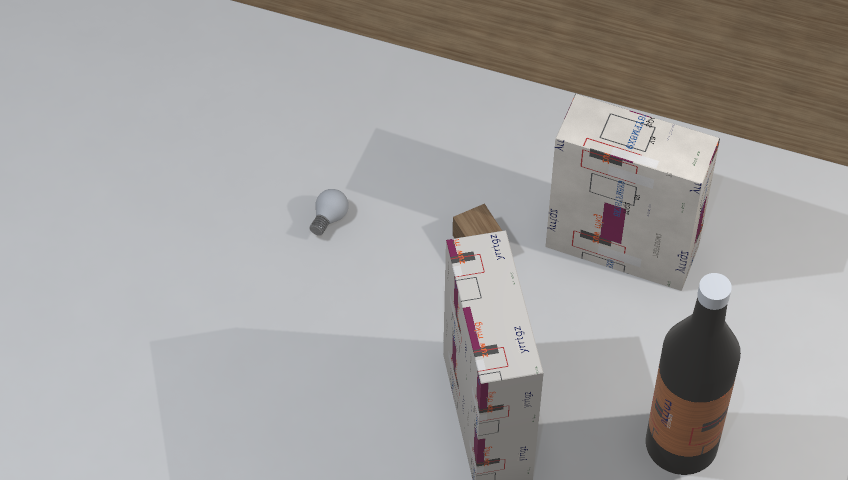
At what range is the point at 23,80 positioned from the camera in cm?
252.1

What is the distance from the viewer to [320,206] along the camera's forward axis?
93.96 inches

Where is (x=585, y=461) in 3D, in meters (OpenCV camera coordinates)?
(0.168, 0.230, 2.243)

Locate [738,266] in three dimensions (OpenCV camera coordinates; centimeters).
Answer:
(34.7, 2.9, 238.0)

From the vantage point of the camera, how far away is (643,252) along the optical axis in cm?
233.0

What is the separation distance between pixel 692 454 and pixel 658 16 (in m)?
1.664

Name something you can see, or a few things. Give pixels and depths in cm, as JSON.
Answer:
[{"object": "bottle", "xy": [694, 383], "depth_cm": 208.2}, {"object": "bulb", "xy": [328, 210], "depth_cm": 238.3}]

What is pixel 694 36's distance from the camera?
371.8 cm

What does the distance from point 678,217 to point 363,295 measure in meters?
0.357

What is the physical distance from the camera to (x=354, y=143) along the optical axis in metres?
2.472

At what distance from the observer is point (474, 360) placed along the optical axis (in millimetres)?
2061

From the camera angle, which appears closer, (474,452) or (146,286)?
(474,452)

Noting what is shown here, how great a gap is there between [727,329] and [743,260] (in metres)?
0.330

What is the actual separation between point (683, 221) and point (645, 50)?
1.479 meters

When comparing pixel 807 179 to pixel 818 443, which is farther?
pixel 807 179

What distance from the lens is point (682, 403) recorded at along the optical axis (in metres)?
2.119

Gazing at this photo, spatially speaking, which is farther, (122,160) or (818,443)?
(122,160)

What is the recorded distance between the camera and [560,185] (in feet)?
7.510
